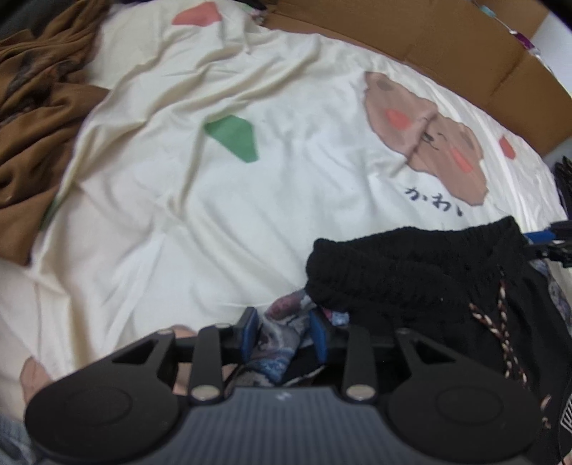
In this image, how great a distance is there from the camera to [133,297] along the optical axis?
0.477 feet

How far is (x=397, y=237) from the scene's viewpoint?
0.593ft

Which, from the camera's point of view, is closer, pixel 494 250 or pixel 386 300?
pixel 386 300

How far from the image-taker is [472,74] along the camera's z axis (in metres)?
0.345

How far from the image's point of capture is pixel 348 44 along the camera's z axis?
31.5 centimetres

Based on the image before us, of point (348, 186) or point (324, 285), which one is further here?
point (348, 186)

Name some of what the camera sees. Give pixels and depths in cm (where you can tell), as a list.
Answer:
- crumpled brown garment (39, 107)
- black smocked waistband (410, 271): 15.0 cm
- cream bear-print sheet (250, 214): 18.4 cm

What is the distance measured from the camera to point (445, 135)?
279 millimetres

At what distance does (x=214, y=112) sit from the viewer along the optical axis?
206 millimetres

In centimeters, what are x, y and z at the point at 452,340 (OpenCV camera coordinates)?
(11.1, 5.8, 14.2)

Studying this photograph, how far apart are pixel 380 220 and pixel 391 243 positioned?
0.106 ft

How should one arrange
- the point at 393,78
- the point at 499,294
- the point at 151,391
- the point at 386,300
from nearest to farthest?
the point at 151,391 < the point at 386,300 < the point at 499,294 < the point at 393,78

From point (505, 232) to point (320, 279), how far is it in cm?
22.9

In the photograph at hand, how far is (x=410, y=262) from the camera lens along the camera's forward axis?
0.155m

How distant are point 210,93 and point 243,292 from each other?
0.616ft

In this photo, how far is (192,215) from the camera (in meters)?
0.175

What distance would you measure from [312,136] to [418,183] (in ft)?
0.364

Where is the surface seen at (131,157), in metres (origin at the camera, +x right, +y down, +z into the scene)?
(-0.123, -0.076, 0.178)
